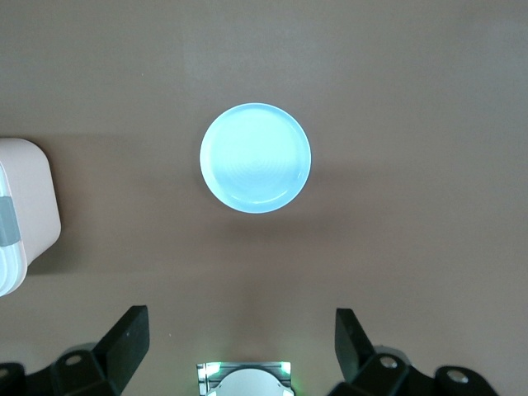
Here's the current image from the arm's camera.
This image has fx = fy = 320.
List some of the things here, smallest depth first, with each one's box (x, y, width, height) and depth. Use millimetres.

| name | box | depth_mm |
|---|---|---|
| white plastic container | [0, 139, 61, 158] | 466 |
| light blue plate | [200, 103, 111, 111] | 545 |

